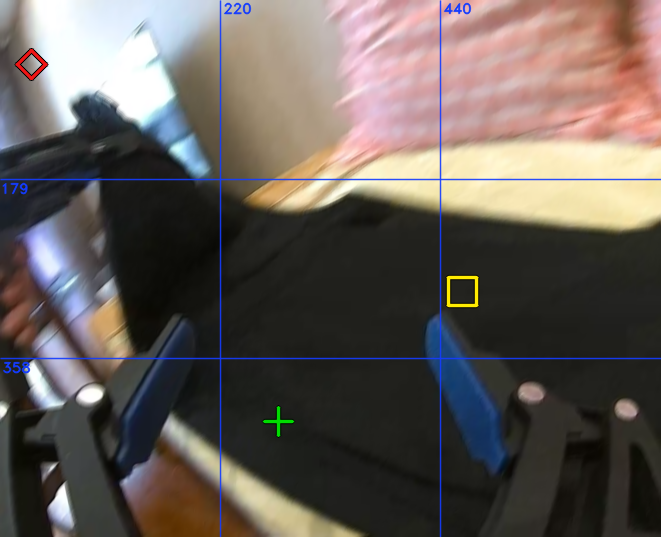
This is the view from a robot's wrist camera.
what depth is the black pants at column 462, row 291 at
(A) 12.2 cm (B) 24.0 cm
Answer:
B
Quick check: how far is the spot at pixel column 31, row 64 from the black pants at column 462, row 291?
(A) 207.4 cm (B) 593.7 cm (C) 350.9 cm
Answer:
C
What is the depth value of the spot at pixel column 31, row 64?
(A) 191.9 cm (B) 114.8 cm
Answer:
A
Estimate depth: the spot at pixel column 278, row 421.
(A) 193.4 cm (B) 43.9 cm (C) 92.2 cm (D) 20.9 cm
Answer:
D
